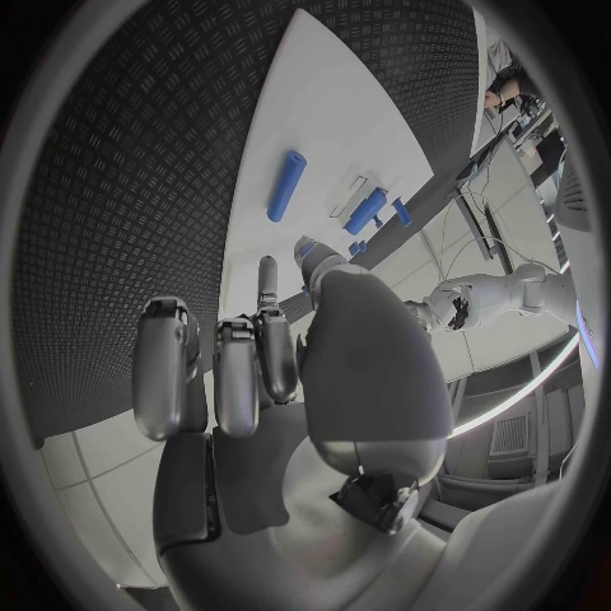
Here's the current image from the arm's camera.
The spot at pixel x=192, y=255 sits 13.6 cm from the camera.
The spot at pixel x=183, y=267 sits 14.0 cm from the camera.
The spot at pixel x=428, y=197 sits 42.3 cm from the camera.
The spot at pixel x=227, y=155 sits 8.6 cm from the camera.
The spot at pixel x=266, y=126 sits 7.9 cm from the camera.
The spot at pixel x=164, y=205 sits 8.3 cm from the camera.
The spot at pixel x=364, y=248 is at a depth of 37.2 cm.
